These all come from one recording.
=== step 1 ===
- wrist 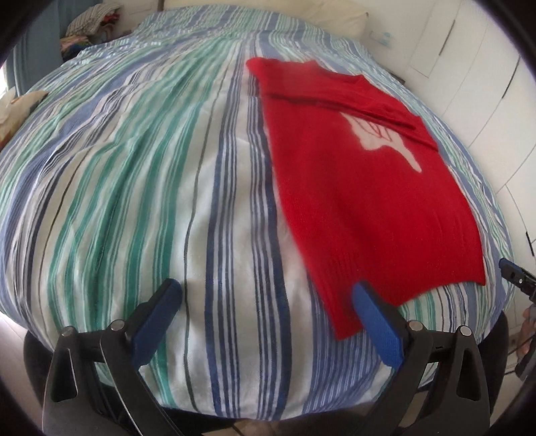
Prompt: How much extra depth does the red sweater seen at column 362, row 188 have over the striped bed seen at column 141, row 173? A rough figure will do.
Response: approximately 4 cm

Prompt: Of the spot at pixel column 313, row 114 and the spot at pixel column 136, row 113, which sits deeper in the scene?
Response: the spot at pixel column 313, row 114

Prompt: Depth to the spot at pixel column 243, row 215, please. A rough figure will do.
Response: approximately 13 cm

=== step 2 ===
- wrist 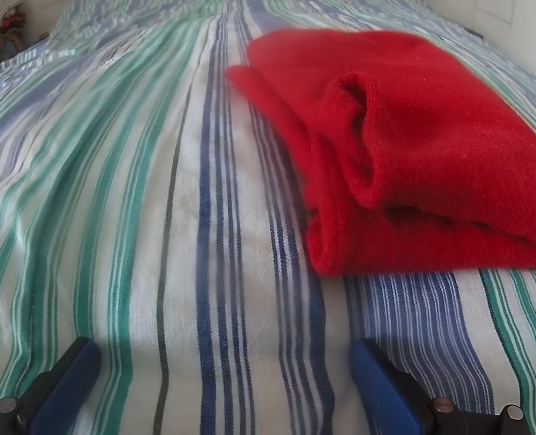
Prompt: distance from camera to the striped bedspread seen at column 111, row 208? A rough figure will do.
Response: approximately 12 cm

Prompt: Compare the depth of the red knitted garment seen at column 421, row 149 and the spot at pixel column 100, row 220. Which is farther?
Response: the spot at pixel column 100, row 220

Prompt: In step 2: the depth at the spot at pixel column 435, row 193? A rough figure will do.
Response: approximately 8 cm

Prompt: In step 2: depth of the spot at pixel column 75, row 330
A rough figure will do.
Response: approximately 8 cm

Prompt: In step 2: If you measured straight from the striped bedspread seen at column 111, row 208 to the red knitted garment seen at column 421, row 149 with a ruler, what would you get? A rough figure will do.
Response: approximately 12 cm

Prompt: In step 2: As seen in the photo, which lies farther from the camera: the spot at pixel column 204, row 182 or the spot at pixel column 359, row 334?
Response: the spot at pixel column 204, row 182

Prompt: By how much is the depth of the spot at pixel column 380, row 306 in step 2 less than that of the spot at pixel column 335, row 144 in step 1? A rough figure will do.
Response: 10 cm

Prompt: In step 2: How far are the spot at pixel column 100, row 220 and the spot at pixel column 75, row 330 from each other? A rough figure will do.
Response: approximately 5 cm

